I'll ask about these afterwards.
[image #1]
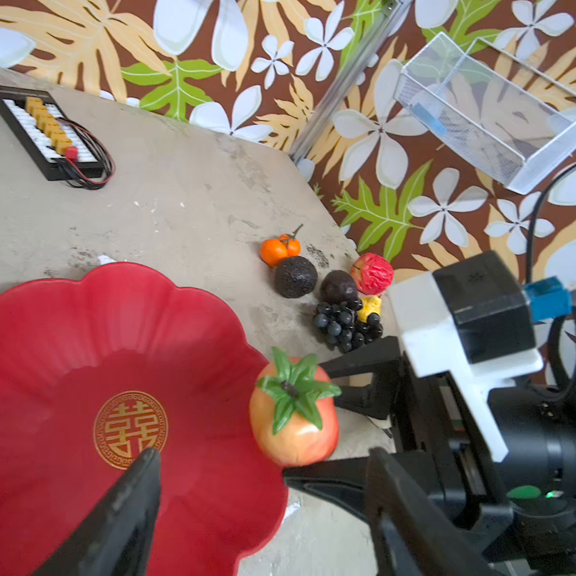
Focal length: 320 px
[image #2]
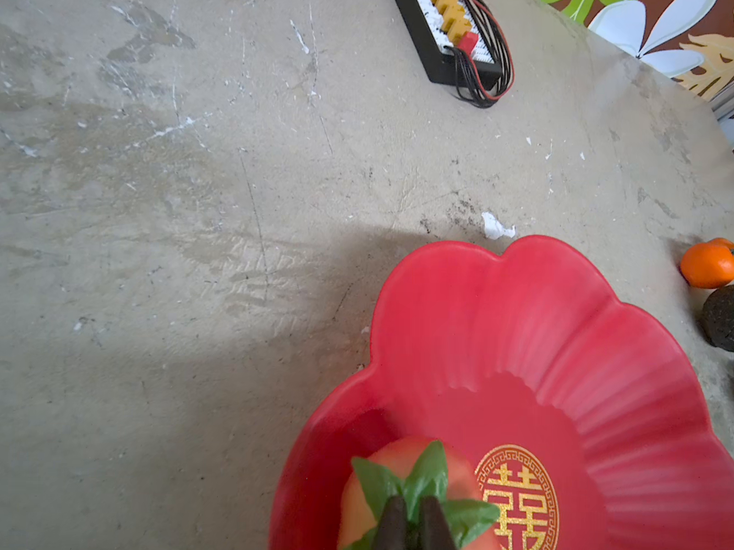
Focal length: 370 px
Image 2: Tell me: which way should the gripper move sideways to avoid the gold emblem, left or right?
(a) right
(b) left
(b)
